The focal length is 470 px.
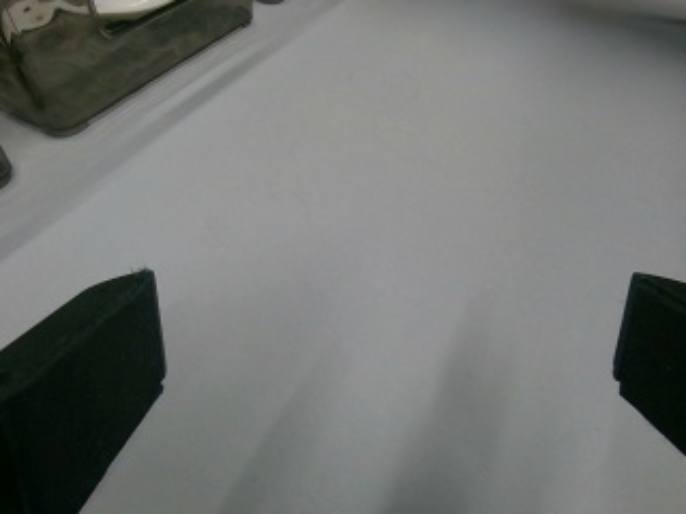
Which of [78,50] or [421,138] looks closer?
[78,50]

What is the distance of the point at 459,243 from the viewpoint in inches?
7.39

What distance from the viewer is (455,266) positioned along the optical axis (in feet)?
0.590

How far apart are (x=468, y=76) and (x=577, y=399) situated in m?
0.197

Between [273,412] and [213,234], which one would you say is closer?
[273,412]

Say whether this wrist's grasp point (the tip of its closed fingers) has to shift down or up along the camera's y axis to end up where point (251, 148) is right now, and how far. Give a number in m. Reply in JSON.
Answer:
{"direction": "up", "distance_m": 0.057}

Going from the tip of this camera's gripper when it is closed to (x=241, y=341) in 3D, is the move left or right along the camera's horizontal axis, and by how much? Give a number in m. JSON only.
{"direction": "left", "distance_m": 0.044}

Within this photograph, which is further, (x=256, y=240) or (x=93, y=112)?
(x=93, y=112)

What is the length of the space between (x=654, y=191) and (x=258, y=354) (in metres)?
0.201

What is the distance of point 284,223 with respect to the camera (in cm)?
18.5

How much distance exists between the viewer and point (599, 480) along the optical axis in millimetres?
134

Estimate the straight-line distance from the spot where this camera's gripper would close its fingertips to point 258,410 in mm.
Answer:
57

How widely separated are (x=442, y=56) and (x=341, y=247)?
0.171 metres

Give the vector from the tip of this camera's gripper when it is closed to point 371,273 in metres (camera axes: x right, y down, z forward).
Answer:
(0.000, -0.002, 0.060)

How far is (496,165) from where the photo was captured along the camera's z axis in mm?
222

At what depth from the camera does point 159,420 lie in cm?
13.3

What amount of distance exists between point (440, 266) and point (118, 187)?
0.133 metres

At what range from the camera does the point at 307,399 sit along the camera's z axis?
141mm

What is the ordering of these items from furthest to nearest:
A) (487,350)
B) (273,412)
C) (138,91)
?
(138,91)
(487,350)
(273,412)

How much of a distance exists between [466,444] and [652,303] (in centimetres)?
8.0

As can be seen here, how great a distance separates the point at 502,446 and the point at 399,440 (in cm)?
3.1

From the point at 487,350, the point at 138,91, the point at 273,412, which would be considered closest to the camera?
the point at 273,412

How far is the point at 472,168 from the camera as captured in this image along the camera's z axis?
21.9 cm

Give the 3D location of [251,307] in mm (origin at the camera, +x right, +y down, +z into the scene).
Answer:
(-31, 17, 160)

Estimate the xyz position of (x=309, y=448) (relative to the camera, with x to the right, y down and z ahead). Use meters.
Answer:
(-0.009, 0.054, 0.132)

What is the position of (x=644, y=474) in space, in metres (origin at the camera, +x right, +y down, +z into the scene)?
(0.089, 0.065, 0.136)

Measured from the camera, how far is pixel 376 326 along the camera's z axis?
159mm
